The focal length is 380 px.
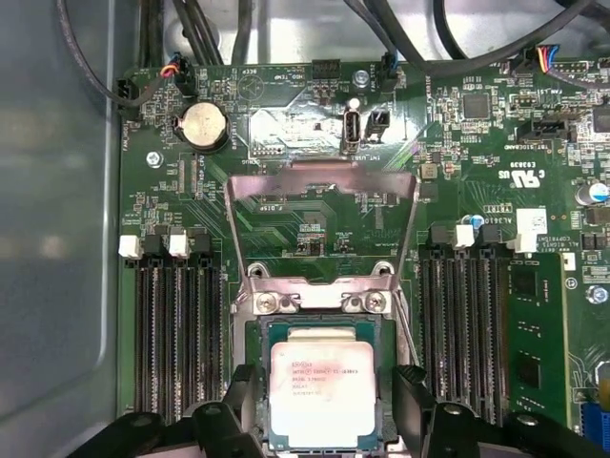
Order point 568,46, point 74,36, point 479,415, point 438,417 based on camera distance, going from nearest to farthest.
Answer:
1. point 438,417
2. point 74,36
3. point 479,415
4. point 568,46

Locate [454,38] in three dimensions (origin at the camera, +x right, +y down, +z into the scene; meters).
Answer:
(0.071, -0.091, 0.175)

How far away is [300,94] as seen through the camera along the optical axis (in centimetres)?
17.2

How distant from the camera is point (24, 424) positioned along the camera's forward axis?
11.7 centimetres

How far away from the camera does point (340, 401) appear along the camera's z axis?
15.4 centimetres

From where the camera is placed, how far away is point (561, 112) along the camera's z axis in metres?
0.167

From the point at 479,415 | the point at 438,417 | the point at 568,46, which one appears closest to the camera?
the point at 438,417

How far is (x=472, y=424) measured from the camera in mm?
98

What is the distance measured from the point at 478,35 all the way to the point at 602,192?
0.094 m

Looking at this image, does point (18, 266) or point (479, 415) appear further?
point (479, 415)

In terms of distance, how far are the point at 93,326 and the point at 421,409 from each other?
12.9cm

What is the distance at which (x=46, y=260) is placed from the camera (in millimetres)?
127

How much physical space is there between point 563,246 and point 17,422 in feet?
0.704

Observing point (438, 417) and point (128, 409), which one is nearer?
point (438, 417)

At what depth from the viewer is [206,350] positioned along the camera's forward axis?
164 mm

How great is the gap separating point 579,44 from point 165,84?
20.0 centimetres

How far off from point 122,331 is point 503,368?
164 mm

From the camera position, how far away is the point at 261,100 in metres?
0.173

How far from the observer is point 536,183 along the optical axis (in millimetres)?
167

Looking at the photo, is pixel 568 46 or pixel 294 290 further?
pixel 568 46

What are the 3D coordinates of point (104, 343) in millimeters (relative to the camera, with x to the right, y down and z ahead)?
(-84, 47, 160)

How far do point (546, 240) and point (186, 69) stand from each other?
17.4 centimetres

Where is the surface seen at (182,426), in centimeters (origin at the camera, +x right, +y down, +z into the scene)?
(-3.3, 5.3, 10.2)
